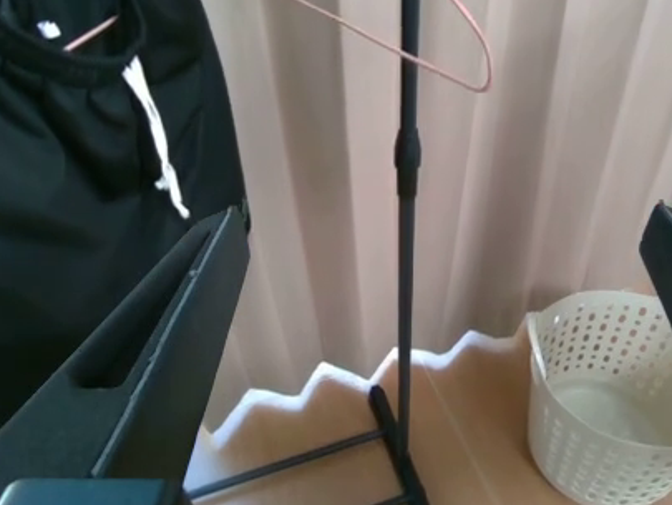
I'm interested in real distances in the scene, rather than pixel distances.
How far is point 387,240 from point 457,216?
6.03 inches

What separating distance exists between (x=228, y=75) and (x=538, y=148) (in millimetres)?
603

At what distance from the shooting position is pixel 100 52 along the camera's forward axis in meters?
0.575

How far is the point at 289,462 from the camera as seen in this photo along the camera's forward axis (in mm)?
1257

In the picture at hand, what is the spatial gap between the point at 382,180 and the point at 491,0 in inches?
14.11

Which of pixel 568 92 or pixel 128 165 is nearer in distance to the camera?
pixel 128 165

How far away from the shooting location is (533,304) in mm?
1398

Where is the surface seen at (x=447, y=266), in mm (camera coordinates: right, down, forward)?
(252, 32, 1207)

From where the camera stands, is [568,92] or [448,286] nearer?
[568,92]

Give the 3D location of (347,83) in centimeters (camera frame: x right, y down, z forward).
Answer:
(2.0, -26.5, 85.4)

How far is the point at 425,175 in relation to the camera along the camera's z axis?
106.1cm

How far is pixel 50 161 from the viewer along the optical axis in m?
0.518

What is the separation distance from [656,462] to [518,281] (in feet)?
1.670

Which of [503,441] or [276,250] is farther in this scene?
[503,441]

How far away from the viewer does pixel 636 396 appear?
1.238 meters

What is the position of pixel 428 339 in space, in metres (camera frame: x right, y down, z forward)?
(0.240, 0.224, 1.381)

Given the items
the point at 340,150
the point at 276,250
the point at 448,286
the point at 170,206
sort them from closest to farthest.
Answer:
the point at 170,206, the point at 340,150, the point at 276,250, the point at 448,286

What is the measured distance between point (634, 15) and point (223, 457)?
49.63 inches

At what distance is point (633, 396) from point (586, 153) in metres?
0.616

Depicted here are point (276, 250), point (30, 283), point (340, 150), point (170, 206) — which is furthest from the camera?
point (276, 250)

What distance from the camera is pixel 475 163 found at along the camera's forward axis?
1043 mm

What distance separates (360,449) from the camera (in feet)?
4.197

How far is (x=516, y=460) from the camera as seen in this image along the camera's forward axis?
3.987 ft
